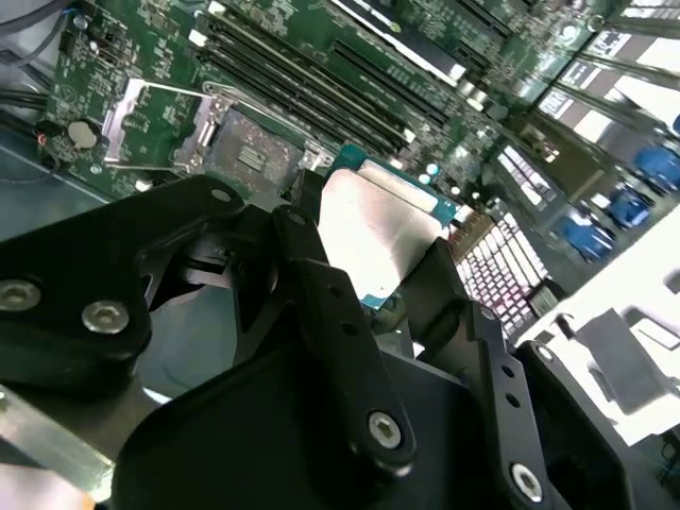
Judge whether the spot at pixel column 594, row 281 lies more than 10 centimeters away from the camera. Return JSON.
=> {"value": true}
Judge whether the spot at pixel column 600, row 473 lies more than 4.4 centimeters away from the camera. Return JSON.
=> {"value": true}
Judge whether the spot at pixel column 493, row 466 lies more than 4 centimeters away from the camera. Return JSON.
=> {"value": true}
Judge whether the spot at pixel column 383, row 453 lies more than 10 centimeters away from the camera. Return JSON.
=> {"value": false}
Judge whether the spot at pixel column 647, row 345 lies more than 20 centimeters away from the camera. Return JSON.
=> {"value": true}
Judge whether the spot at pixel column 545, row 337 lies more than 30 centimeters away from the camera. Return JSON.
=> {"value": false}
